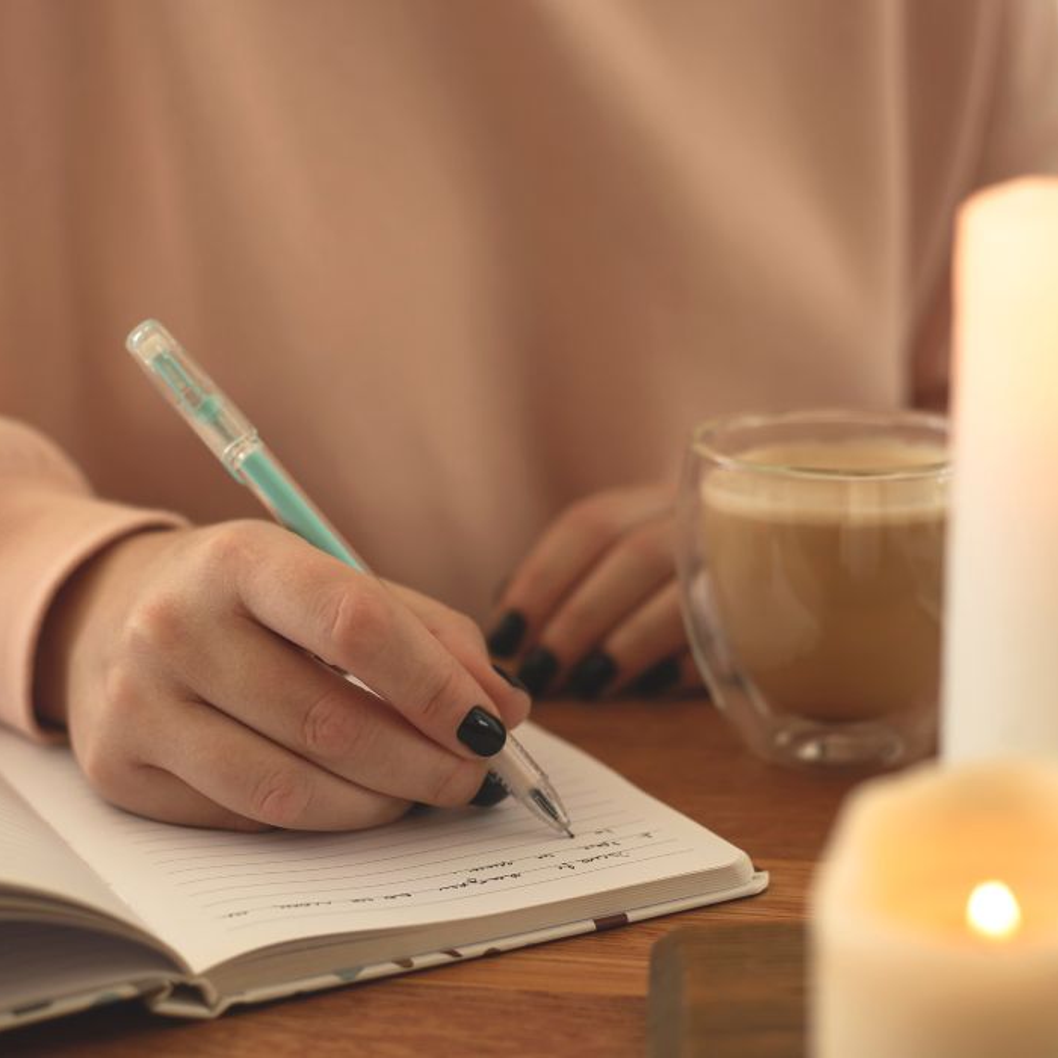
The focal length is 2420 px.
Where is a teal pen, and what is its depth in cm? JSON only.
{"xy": [295, 514], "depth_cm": 53.4}
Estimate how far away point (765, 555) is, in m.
0.540
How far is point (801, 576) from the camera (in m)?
0.538
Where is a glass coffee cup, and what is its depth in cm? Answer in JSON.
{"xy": [819, 581], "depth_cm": 53.7}
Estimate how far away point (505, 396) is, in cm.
73.2
